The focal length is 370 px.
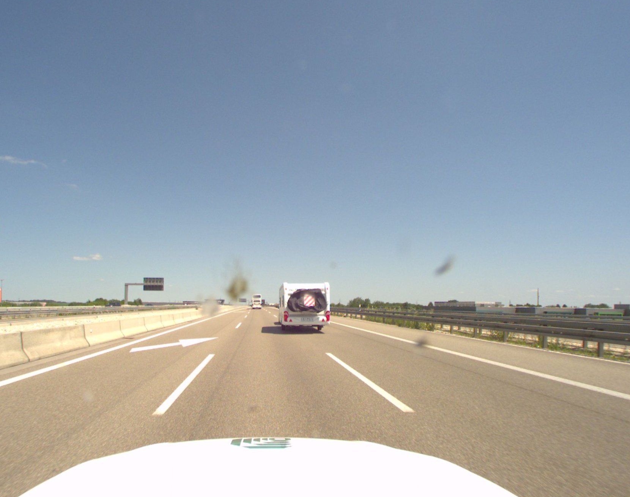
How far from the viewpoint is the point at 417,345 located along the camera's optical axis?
13.1 m

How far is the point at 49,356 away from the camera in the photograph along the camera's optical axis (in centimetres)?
934

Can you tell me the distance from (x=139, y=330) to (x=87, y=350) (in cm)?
679

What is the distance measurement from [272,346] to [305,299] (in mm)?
4288

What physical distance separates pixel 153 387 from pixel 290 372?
2.90 metres

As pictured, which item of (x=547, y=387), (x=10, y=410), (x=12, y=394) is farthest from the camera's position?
(x=547, y=387)

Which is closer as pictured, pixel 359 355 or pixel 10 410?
pixel 10 410

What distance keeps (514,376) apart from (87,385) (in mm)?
8351

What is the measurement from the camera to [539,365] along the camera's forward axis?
9.27 meters

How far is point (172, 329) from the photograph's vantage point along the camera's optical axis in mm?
20546

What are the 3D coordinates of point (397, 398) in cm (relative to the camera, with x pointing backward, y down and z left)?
(-578, 233, -126)

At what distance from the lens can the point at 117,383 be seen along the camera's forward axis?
20.6 ft

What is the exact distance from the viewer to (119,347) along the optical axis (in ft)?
38.9

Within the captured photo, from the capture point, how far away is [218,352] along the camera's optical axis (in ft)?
35.1

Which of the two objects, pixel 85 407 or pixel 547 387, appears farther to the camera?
pixel 547 387

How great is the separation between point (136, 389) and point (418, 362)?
6.67 meters

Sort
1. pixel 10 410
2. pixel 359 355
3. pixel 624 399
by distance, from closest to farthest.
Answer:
pixel 10 410
pixel 624 399
pixel 359 355

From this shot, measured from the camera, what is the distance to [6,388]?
223 inches

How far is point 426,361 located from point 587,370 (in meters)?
3.18

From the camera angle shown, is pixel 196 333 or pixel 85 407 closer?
pixel 85 407

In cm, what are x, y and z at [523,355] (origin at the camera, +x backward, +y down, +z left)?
(-1104, 301, -570)

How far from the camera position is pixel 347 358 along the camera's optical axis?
9.82 m

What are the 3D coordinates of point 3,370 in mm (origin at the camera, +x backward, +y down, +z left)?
(-7320, 2773, 7316)
